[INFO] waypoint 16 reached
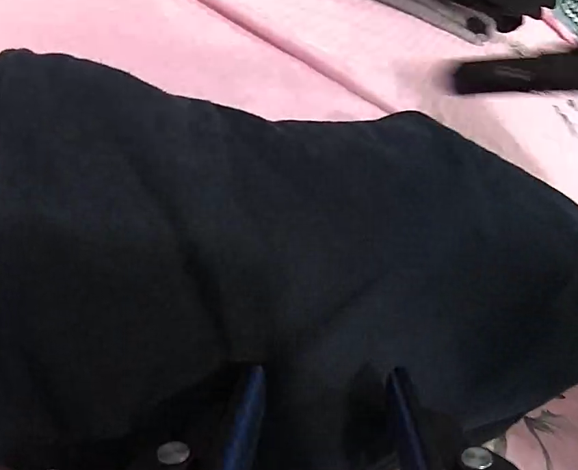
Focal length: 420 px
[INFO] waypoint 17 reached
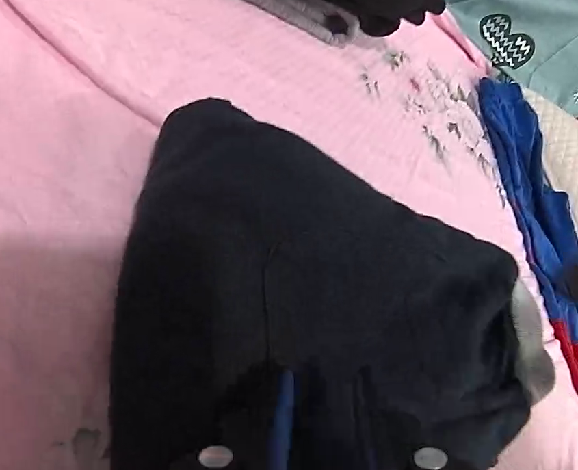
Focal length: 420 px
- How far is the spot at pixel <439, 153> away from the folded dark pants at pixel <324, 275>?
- Approximately 33.3 cm
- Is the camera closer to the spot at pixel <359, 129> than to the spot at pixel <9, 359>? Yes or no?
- No
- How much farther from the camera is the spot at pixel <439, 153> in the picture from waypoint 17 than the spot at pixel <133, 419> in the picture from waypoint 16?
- 33.7 cm
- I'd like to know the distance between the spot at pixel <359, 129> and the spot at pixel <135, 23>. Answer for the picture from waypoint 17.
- Approximately 19.7 cm
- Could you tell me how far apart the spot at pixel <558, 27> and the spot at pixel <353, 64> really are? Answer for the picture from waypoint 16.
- Approximately 62.7 cm
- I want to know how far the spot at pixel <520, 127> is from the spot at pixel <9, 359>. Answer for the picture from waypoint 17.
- Approximately 72.0 cm
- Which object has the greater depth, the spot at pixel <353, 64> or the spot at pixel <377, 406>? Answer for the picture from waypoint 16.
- The spot at pixel <353, 64>
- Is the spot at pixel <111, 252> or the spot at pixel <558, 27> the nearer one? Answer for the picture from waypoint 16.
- The spot at pixel <111, 252>
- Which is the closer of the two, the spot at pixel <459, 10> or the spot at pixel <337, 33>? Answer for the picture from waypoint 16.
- The spot at pixel <337, 33>
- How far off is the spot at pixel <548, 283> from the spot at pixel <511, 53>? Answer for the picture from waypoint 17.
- Approximately 50.5 cm
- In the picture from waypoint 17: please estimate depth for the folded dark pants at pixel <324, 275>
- Approximately 14.8 cm
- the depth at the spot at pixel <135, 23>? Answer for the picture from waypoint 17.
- Approximately 23.7 cm
